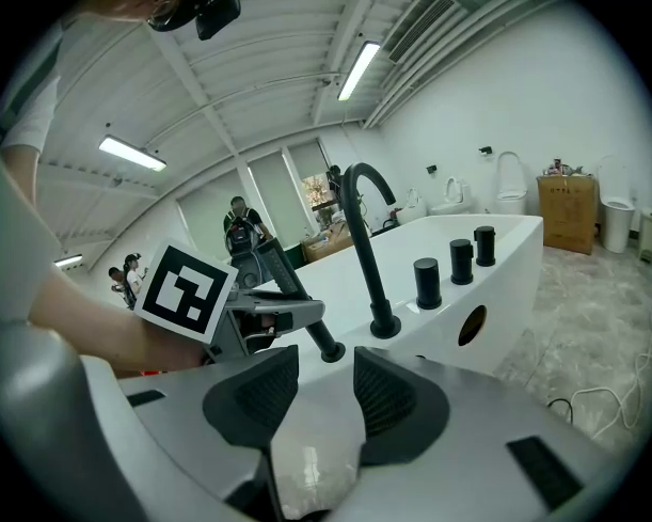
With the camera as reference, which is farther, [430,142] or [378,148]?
[378,148]

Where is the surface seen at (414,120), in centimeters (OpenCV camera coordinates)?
(232.0, -365.3, 307.9)

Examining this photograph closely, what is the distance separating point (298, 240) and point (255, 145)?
3140 mm

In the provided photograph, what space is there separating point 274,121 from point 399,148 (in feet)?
12.083

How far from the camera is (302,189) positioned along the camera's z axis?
4600 millimetres

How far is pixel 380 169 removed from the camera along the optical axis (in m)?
4.676

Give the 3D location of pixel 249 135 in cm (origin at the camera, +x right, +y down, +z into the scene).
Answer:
(-205.5, -339.1, 343.2)

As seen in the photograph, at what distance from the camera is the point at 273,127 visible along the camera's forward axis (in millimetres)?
3567

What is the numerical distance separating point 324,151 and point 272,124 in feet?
5.576

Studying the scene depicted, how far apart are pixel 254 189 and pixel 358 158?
3.298 meters

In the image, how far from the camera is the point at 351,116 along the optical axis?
154.24 inches

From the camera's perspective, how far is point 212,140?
2938 millimetres

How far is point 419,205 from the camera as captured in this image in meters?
4.024

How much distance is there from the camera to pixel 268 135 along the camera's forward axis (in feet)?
12.039

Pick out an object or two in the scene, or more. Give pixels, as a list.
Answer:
- holder (331, 352)

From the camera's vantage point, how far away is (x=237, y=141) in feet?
11.366

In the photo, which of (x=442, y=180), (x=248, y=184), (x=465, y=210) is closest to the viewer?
(x=465, y=210)

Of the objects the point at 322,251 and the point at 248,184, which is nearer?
the point at 322,251
